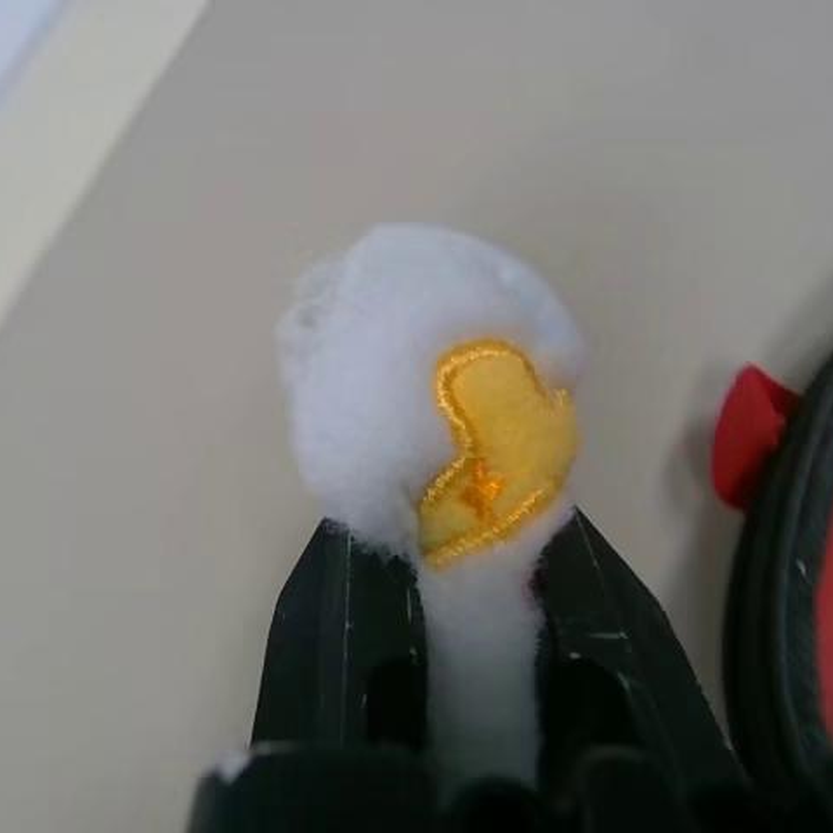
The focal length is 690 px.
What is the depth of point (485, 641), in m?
0.07
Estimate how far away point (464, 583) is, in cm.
7.1
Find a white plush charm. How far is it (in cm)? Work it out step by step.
Location: (434, 354)
Endpoints: (323, 506), (573, 506)
Size in the image = 573 - 323 = 250 px
Physical size ~ 2.8 cm
Distance from the camera = focal length * physical size / size in the image = 690 * 2.8 / 250 = 7.7 cm
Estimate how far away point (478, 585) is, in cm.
7.1
